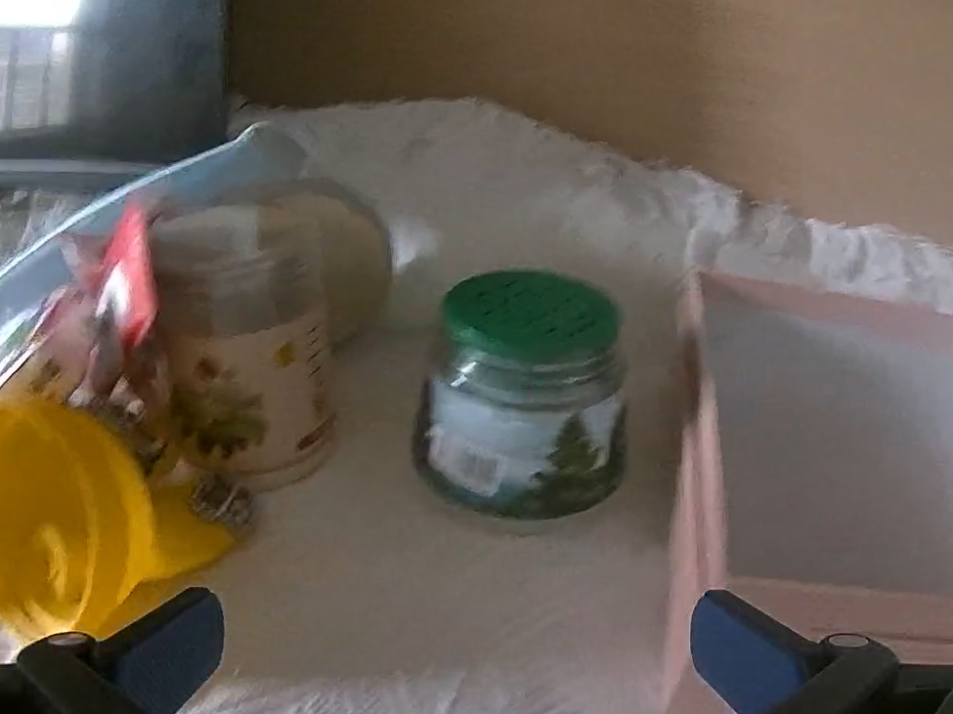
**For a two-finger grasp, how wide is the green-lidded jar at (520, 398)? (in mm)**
71

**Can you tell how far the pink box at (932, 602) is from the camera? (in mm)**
159

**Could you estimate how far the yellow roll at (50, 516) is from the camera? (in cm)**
23.6

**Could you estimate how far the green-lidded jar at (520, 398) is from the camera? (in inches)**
9.4

